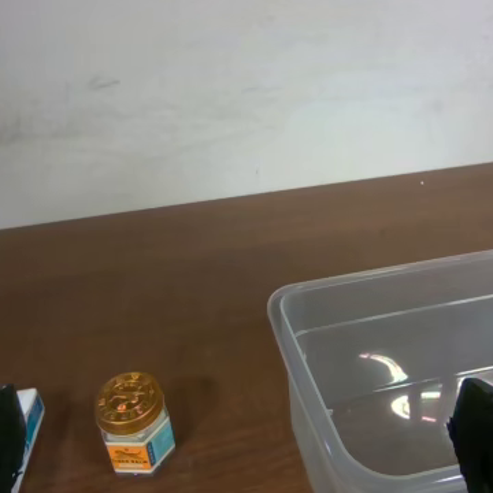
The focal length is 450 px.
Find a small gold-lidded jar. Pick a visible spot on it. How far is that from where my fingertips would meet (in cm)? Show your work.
Where the fingertips would meet: at (238, 405), depth ≈ 9.5 cm
Small gold-lidded jar: at (133, 418), depth ≈ 24.6 cm
Ahead = object depth - fingertip depth = 24.6 - 9.5 = 15.1 cm
Right of the fingertips ≈ -6.0 cm
Down from the fingertips ≈ 6.1 cm
Straight-line distance = √(ahead² + right² + down²) = √(15.1² + (-6.0)² + 6.1²) = 17.4 cm
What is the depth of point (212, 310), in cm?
40.8
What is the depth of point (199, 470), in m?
0.269
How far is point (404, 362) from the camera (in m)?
0.300
